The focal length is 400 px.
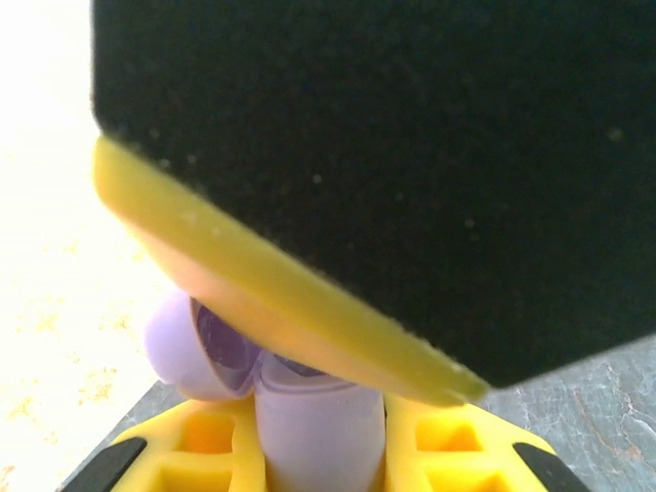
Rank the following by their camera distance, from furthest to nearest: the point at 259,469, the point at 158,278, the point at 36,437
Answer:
the point at 158,278, the point at 36,437, the point at 259,469

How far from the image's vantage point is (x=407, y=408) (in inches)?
2.91

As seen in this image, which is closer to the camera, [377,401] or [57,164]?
[377,401]

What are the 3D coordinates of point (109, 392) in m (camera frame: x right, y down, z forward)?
(-0.289, 0.196, 0.540)

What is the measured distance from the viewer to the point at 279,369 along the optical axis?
6.4 cm

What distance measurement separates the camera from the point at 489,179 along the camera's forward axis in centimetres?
2.7

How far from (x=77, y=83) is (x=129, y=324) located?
324mm

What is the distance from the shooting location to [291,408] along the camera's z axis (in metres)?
0.060

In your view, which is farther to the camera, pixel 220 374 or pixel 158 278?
pixel 158 278

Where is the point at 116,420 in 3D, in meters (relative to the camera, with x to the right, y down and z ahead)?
(-0.269, 0.226, 0.520)

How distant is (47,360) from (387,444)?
0.544 m

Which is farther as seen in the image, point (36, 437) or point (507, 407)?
point (36, 437)

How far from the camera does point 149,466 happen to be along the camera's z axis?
0.061 m

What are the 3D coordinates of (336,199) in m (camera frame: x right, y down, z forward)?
(0.001, -0.003, 0.029)

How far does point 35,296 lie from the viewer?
46.5 cm

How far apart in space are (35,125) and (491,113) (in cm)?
57.5

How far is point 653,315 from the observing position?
2.9cm

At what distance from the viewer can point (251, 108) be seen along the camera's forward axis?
27 mm

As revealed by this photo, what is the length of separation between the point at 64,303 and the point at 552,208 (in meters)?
0.578

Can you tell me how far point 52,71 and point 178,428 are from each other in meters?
0.564

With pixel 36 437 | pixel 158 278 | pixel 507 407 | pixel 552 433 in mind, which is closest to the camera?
pixel 552 433

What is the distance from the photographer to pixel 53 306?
482 mm

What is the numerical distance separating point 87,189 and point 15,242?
10.5 centimetres
